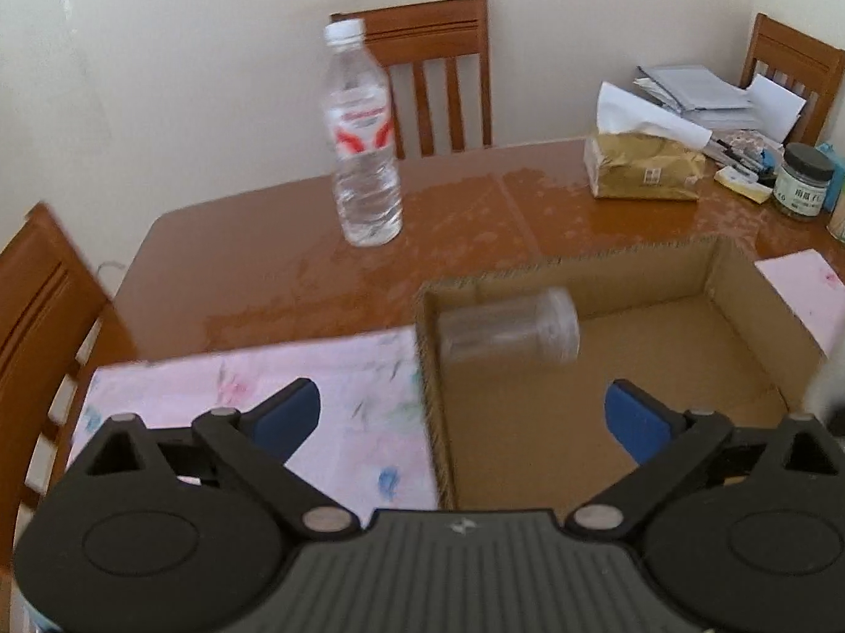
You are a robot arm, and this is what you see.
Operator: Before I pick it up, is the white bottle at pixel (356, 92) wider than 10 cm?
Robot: no
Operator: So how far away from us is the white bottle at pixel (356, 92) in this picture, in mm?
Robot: Estimated at 364 mm.
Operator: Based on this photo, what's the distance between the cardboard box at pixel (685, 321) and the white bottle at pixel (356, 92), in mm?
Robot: Approximately 334 mm.
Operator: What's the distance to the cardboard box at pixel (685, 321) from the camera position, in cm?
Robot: Roughly 34.1 cm from the viewpoint.
